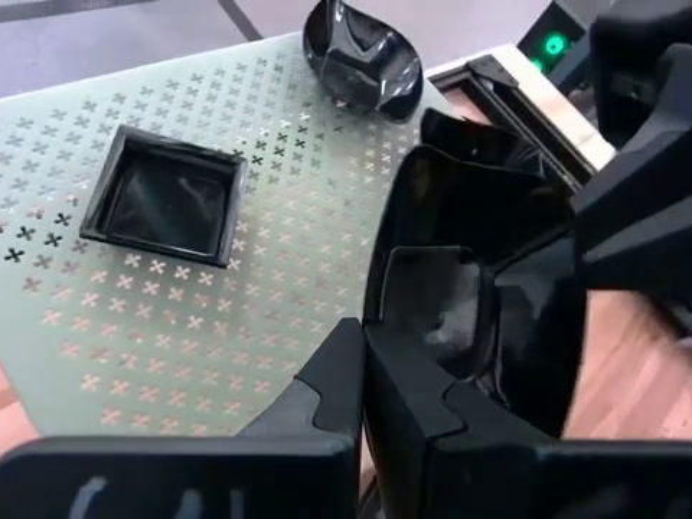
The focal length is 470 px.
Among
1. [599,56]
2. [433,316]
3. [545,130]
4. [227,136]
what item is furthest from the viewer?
[545,130]

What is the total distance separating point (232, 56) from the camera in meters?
0.281

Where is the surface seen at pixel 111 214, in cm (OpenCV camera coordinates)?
(-10.2, -2.0, 19.8)

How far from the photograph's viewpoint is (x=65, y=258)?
7.59 inches

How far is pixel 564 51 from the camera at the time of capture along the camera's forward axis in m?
1.662

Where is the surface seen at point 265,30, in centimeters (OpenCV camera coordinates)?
(-29.9, -84.8, 172.2)

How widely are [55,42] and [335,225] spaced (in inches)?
61.07

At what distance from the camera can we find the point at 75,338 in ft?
0.591

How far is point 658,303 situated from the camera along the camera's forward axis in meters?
0.551

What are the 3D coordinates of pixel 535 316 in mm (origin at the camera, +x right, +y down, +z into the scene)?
(51, 15, 128)

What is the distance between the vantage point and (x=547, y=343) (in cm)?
12.9

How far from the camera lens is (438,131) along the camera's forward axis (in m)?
0.268

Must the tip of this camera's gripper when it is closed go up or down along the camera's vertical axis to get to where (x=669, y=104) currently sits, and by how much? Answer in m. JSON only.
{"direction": "up", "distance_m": 0.069}

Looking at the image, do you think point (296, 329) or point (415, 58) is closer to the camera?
point (296, 329)

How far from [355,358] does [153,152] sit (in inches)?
6.92

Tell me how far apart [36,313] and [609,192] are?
0.208 metres

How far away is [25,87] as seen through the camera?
4.149ft

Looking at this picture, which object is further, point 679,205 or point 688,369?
point 688,369

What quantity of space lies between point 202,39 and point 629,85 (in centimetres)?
166.2

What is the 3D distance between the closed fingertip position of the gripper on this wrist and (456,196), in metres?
0.041

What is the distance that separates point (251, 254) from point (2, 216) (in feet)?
0.352

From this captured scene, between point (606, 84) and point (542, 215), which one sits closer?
point (542, 215)

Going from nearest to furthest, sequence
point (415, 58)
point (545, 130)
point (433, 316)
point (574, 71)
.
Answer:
point (433, 316) → point (415, 58) → point (545, 130) → point (574, 71)

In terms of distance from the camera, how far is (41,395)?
0.167 metres

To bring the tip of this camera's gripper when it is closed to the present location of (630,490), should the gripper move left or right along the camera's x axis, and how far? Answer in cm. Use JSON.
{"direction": "right", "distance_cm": 1.7}

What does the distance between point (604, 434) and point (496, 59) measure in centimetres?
47.7

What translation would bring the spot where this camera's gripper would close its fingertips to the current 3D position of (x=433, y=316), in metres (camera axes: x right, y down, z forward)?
(0.016, -0.007, 0.003)
